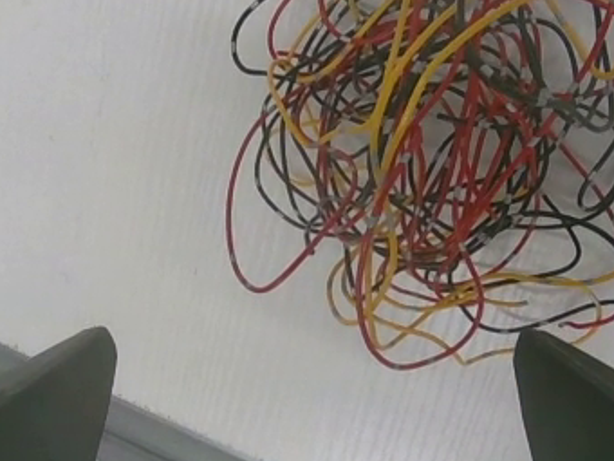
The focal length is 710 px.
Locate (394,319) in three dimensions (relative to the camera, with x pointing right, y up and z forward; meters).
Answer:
(0.032, -0.032, 0.254)

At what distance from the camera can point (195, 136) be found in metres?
0.26

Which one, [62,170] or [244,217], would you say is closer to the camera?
[244,217]

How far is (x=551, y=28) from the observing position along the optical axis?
210 mm

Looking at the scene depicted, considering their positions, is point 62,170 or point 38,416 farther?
point 62,170

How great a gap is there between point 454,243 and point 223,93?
109mm

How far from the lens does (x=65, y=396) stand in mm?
121

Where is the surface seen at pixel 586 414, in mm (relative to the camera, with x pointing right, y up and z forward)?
(44, -29, 108)

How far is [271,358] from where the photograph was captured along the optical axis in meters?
0.28

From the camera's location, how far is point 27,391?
0.11 metres

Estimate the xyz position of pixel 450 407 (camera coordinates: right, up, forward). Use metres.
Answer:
(0.053, -0.065, 0.255)

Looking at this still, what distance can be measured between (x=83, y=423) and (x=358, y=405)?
6.10 inches

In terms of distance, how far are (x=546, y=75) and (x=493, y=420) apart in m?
0.12

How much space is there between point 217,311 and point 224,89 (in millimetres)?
87

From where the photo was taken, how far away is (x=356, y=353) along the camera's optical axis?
263mm

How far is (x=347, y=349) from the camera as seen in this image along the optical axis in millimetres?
264

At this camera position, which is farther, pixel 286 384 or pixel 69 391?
pixel 286 384

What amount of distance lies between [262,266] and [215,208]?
28 mm

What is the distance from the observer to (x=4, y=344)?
32.6 centimetres

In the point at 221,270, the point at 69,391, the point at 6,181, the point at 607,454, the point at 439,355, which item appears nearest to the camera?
the point at 607,454

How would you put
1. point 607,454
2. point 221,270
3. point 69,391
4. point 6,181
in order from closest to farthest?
point 607,454 < point 69,391 < point 221,270 < point 6,181

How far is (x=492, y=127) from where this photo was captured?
0.598ft

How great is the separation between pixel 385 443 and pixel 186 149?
13.7cm
